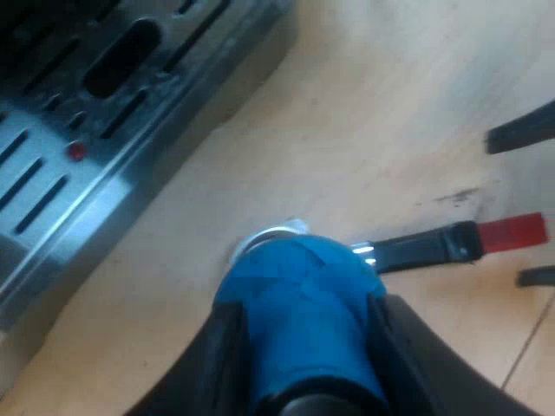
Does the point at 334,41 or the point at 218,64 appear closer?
the point at 218,64

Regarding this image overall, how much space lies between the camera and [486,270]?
1.169ft

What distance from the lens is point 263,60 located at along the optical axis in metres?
0.330

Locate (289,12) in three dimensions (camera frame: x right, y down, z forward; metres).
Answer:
(0.003, -0.128, 0.325)

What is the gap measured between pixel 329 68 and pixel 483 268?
174mm

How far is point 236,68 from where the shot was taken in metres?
0.310

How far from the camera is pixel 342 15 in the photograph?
38.7cm

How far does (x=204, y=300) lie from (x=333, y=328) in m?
0.227

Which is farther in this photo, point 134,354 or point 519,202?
point 519,202

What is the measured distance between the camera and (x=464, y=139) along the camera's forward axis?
378 millimetres

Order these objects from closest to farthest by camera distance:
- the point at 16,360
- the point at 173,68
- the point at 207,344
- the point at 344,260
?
the point at 207,344 → the point at 344,260 → the point at 16,360 → the point at 173,68

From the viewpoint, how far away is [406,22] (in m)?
0.394

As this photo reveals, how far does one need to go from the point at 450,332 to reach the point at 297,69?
8.10 inches

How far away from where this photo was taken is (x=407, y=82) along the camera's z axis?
1.253 feet

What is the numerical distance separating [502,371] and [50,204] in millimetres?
288

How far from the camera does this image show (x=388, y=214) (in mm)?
355

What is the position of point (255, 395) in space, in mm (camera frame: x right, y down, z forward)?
(-5, 30, 91)
